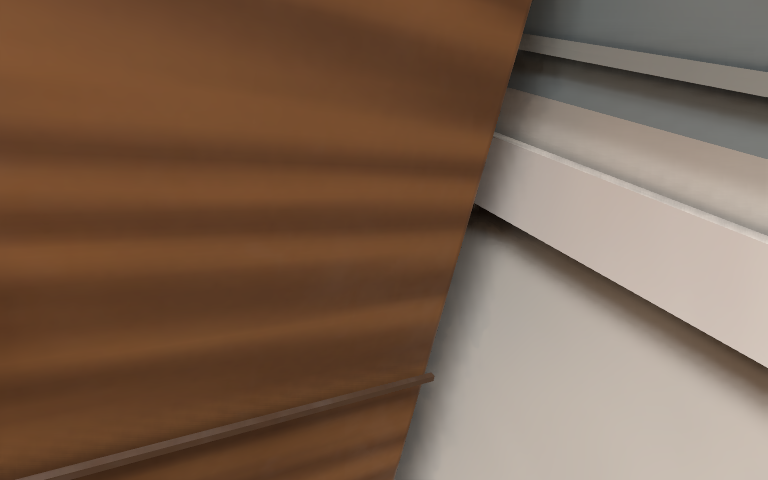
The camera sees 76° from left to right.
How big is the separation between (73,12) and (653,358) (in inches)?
14.79

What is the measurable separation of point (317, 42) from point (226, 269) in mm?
132

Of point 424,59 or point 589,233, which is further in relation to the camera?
point 589,233

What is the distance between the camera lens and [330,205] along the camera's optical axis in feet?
0.971

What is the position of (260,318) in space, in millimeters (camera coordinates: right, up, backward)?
(-76, -48, -304)

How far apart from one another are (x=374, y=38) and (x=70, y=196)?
0.167 metres

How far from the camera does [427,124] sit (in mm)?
308

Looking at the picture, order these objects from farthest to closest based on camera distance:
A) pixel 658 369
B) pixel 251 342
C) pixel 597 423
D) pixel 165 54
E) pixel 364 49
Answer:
pixel 597 423
pixel 658 369
pixel 251 342
pixel 364 49
pixel 165 54

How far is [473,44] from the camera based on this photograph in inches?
11.84

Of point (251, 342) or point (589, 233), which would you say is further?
point (589, 233)

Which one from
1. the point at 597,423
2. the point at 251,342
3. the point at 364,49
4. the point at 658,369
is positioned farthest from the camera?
the point at 597,423

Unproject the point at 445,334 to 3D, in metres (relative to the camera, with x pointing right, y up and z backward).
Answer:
(0.064, -0.098, -0.513)

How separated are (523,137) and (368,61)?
0.637 ft

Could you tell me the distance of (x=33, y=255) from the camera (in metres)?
0.223

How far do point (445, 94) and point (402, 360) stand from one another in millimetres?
209

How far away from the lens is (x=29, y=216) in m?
0.215

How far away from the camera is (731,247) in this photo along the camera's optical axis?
27.4cm

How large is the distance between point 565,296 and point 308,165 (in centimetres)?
23.4

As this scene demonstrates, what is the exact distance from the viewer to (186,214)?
0.826 ft

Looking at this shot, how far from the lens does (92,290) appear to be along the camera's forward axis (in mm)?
243

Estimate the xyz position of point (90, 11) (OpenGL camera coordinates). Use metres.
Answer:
(-0.116, 0.091, -0.196)

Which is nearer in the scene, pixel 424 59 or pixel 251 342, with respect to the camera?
pixel 424 59

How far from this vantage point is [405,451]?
0.584 meters
